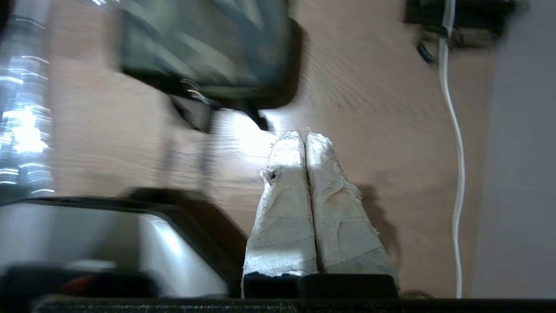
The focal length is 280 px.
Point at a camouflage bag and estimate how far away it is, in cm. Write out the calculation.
Location: (209, 44)
Edge pixels: (120, 49), (289, 49)
Size in the image = 289 - 120 = 169 px
Actual size ≈ 30.0 cm
Depth = focal length · actual size / size in the image = 280 · 30.0 / 169 = 49.7 cm
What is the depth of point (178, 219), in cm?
44.3
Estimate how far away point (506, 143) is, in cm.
55.0
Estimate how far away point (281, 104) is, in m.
0.660
